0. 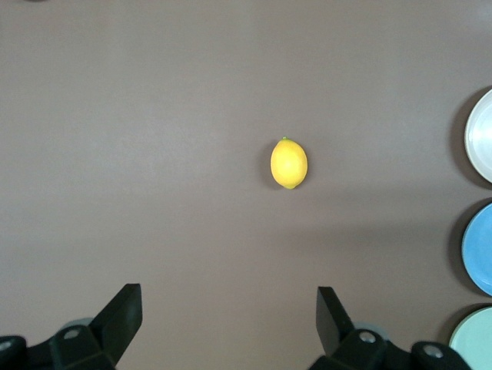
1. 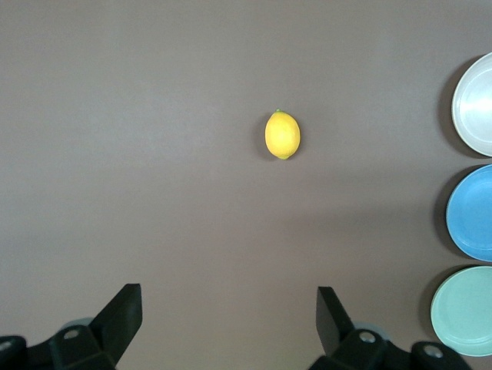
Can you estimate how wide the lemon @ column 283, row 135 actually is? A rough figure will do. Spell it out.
seven centimetres
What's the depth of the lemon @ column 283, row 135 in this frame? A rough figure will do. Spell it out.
fifty-five centimetres
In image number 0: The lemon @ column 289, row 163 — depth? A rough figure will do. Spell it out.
fifty-two centimetres
